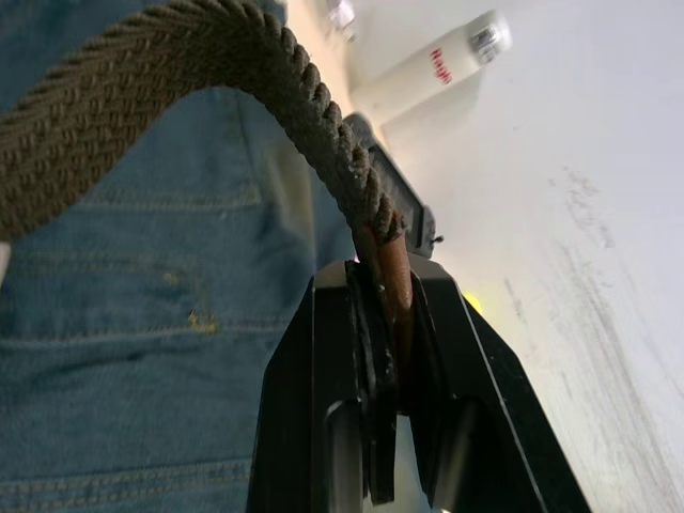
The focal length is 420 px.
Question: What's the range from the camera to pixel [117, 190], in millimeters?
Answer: 224 mm.

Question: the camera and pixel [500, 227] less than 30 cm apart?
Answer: No.

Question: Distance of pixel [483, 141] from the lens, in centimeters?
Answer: 59.2 cm.

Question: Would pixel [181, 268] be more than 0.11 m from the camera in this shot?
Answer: Yes.

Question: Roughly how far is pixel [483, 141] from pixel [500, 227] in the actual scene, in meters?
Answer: 0.124 m.

